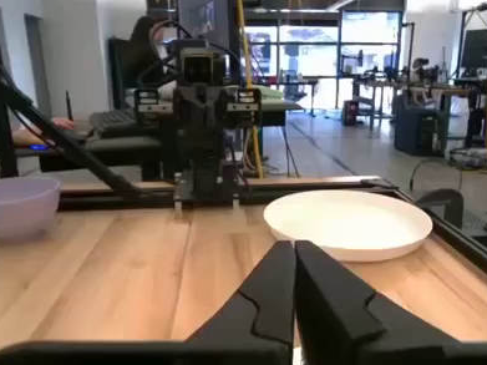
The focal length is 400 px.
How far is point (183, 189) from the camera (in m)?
0.785
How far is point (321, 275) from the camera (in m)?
0.083
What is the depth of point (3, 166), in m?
0.714
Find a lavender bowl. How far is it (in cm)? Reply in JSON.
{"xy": [4, 208], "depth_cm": 56.8}
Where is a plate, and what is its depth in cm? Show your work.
Position in the image: (366, 227)
Endpoints: (269, 226), (431, 226)
Span in pixels = 431 - 269 = 162 px
True span ≈ 24.1 cm
Distance from the camera = focal length · true span / span in pixels = 400 · 24.1 / 162 = 59.5 cm
